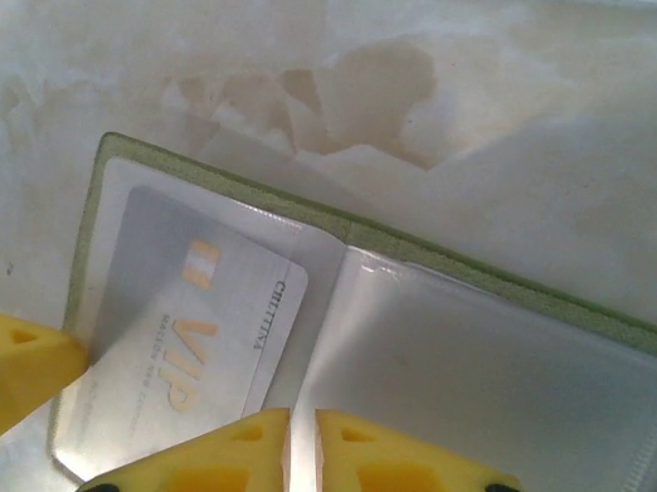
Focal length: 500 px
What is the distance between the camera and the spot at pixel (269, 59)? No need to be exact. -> 5 inches
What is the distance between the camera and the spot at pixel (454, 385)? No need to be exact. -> 4 inches
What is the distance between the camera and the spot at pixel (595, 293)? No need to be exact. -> 4 inches
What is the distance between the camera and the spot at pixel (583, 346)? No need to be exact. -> 4 inches
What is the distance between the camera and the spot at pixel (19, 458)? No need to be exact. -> 7 inches
